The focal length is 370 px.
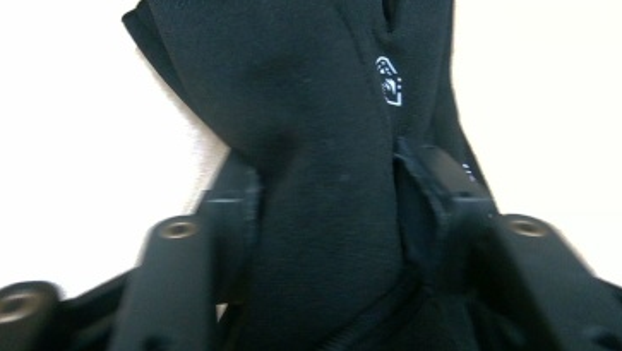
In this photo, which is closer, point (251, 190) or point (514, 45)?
point (251, 190)

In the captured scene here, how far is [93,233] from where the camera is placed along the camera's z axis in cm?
10.3

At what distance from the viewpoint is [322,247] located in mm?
90

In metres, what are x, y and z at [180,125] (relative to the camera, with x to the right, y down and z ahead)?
(-0.037, -0.014, 0.105)

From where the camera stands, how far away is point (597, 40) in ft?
0.52

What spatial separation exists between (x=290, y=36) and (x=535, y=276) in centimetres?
7.8

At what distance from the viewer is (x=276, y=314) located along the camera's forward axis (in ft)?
0.29

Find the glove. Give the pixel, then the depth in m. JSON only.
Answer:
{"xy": [319, 166], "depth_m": 0.094}

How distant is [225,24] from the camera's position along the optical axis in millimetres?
99

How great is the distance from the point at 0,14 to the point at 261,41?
0.09 meters

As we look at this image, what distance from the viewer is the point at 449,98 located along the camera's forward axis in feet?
0.41

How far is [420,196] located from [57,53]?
120 millimetres

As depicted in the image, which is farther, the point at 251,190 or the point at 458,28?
the point at 458,28

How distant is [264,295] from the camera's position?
0.09 m

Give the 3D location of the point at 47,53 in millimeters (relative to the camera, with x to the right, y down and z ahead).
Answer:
(-85, -39, 117)

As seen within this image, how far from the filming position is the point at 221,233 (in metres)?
0.08

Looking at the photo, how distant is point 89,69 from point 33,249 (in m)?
0.06
